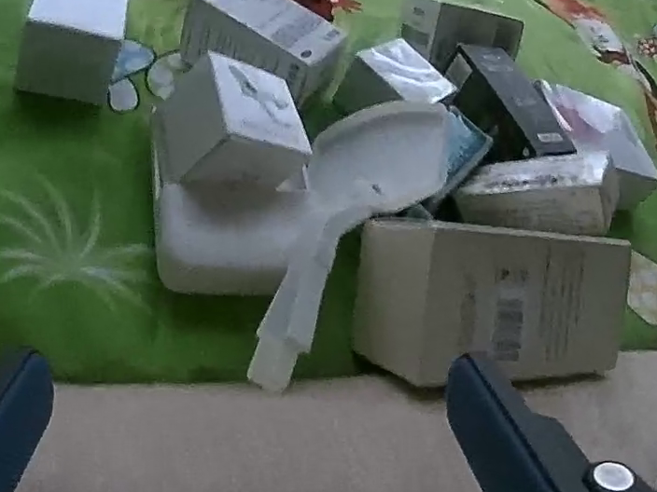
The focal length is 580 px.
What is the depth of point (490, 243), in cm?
16.9
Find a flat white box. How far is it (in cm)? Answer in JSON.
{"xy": [222, 241], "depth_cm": 19.4}
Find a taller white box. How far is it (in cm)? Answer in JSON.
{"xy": [76, 24], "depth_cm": 21.6}
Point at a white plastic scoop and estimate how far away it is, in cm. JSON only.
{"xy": [349, 184], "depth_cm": 22.6}
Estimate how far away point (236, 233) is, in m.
0.197
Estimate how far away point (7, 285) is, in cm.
17.8
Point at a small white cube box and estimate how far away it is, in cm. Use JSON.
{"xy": [241, 118], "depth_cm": 19.2}
